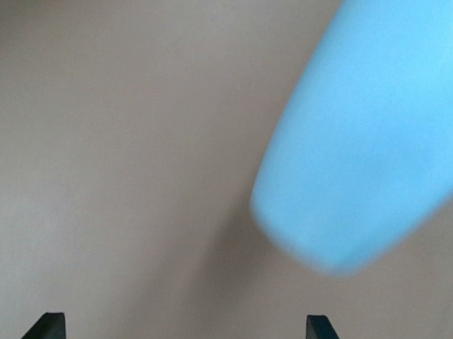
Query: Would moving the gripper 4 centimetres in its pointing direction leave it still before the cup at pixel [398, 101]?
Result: no
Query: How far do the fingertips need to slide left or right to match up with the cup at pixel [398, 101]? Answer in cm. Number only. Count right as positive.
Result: +9.4
